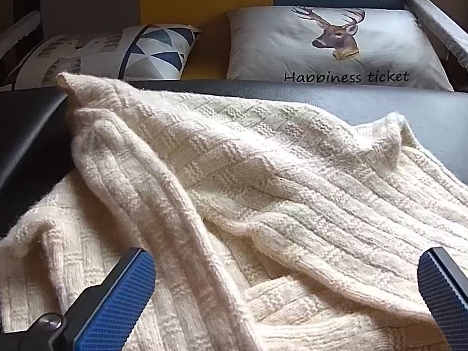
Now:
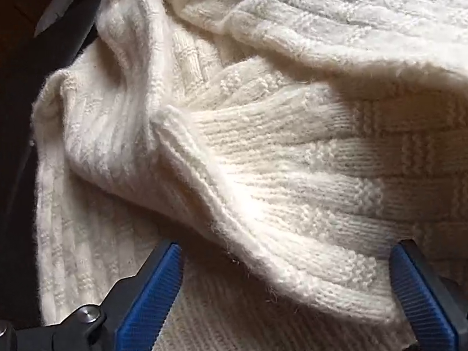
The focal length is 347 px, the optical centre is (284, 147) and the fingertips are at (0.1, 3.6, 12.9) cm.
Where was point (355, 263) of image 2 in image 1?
out of view
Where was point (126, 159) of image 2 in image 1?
out of view
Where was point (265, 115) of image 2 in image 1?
[324, 337]
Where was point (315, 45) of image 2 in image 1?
[351, 282]
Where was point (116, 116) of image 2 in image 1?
[158, 312]
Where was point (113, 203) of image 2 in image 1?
out of view
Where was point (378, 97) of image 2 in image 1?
[402, 325]
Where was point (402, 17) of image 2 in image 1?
[413, 268]
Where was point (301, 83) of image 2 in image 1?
[337, 308]
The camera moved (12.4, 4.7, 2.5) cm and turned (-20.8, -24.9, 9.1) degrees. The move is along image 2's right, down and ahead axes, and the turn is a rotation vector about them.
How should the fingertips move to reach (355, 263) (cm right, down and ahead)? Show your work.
Same point in image 1: out of view, so can't triangulate
Estimated depth: about 11.5 cm
Right of the camera: about 2.5 cm
Down from the camera: about 4.1 cm
Offset = (right, down, depth) - fingertips = (2.5, 4.1, 11.5) - (0.1, 3.6, 12.9) = (2.4, 0.5, -1.4) cm
Would the fingertips close on that exact spot? maybe
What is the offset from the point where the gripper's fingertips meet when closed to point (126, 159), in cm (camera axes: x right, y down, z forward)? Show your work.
Same point in image 1: out of view, so can't triangulate
Estimated depth: about 15.3 cm
Right of the camera: about -7.5 cm
Down from the camera: about 0.6 cm
Offset = (right, down, depth) - fingertips = (-7.5, 0.6, 15.3) - (0.1, 3.6, 12.9) = (-7.6, -3.0, 2.4) cm
Would the fingertips close on that exact spot? no
